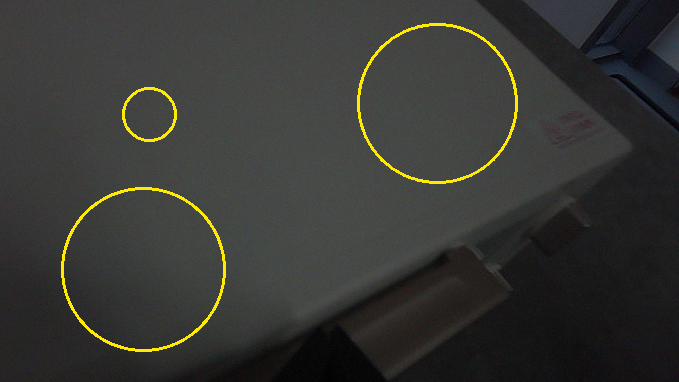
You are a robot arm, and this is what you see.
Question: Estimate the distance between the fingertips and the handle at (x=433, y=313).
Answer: ~7.0 centimeters

